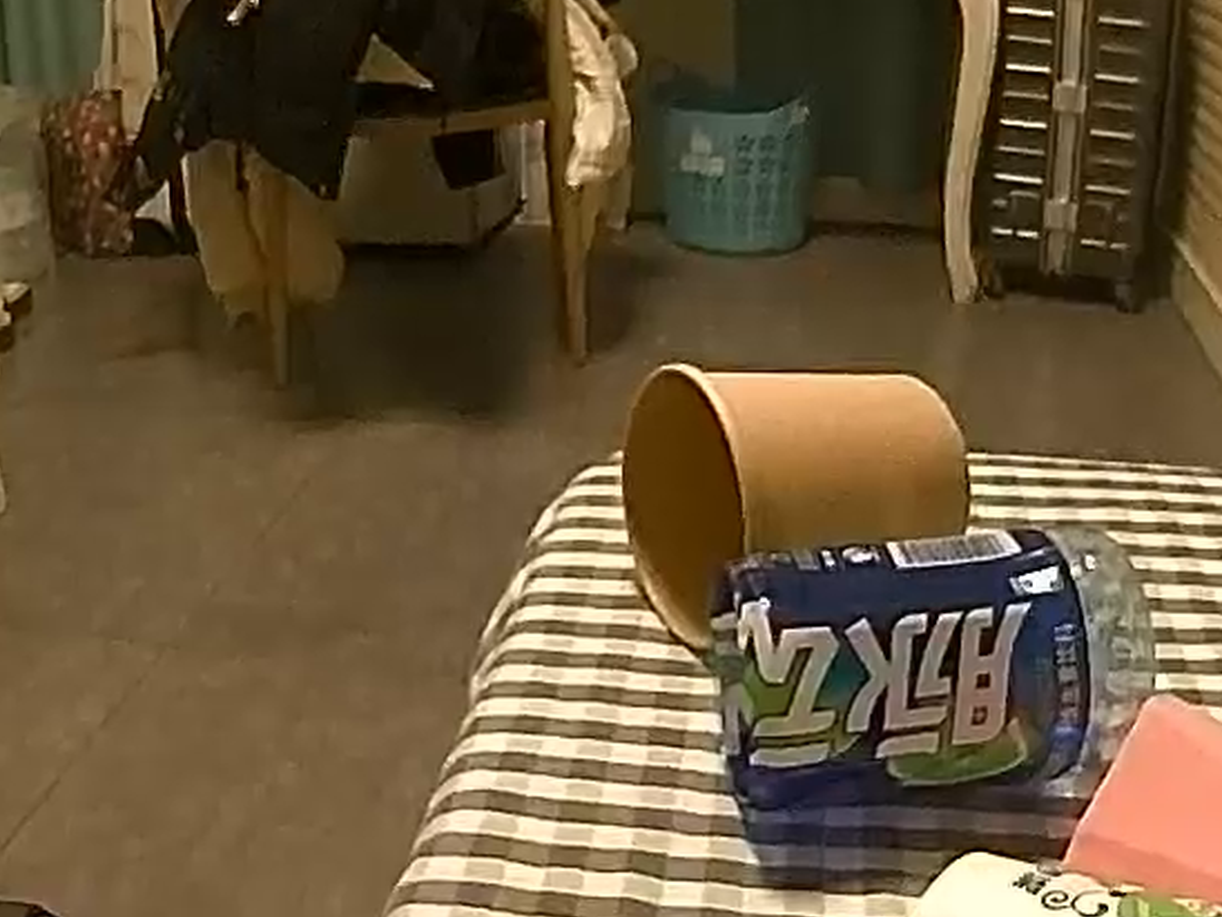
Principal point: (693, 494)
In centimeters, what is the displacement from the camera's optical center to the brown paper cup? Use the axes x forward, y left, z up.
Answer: (41.2, -5.8, 2.2)
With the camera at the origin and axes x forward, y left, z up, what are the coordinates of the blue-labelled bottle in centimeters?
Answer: (33.2, -7.9, -3.1)
